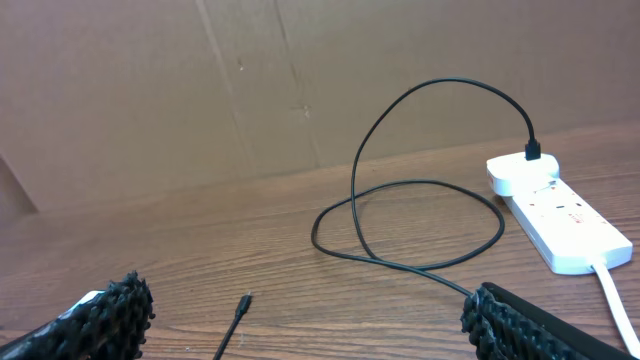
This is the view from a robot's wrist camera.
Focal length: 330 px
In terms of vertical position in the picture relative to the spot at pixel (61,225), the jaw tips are further down.
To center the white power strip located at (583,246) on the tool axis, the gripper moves 0.234 m to the right and 0.101 m down.
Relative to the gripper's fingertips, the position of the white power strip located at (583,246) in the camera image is higher.
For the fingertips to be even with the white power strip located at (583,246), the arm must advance 0.163 m.
